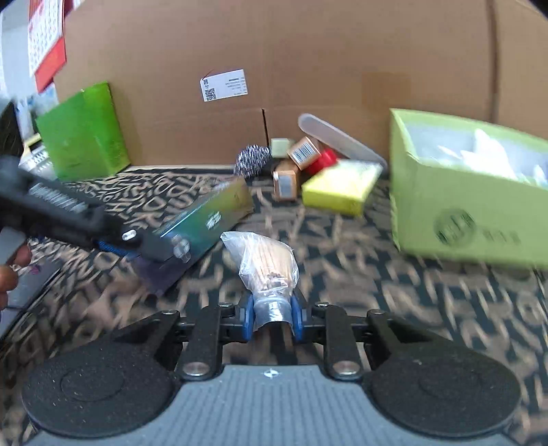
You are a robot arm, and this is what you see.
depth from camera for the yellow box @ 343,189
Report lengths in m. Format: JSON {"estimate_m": 0.260}
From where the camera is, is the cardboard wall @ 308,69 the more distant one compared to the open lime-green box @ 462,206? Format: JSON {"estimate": true}
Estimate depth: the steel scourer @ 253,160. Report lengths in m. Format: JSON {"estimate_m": 0.345}
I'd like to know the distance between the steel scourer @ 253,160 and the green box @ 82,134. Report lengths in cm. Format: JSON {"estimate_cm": 40.6}
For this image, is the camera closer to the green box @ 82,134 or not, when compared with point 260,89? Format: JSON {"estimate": false}
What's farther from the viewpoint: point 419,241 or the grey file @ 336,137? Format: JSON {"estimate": "grey file @ 336,137"}
